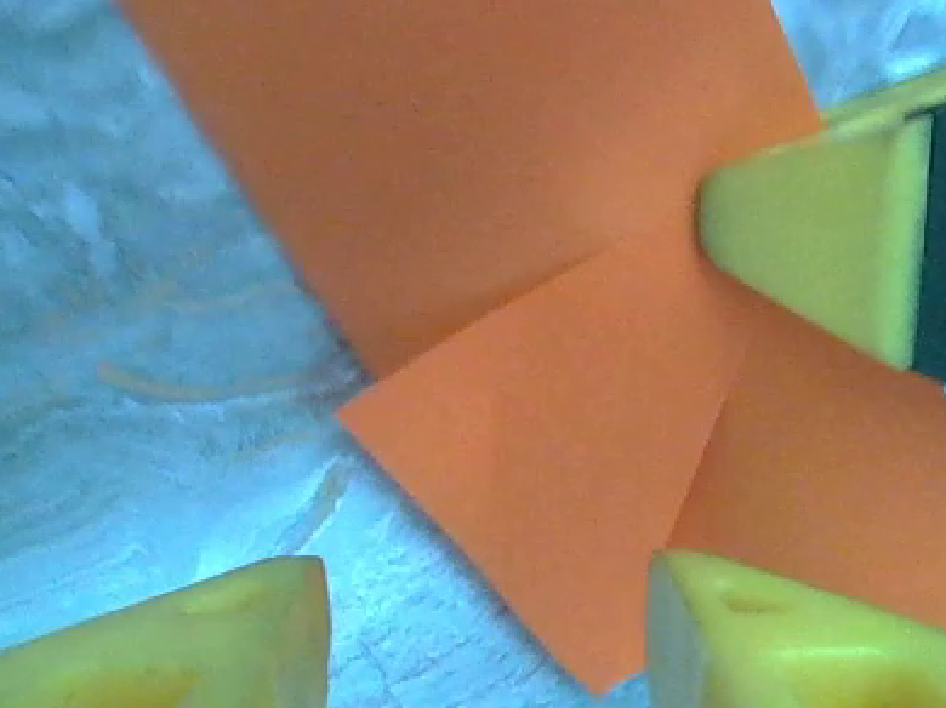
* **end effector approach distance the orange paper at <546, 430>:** 7.7 centimeters
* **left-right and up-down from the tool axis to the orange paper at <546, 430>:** Right 1.2 centimeters, down 3.6 centimeters
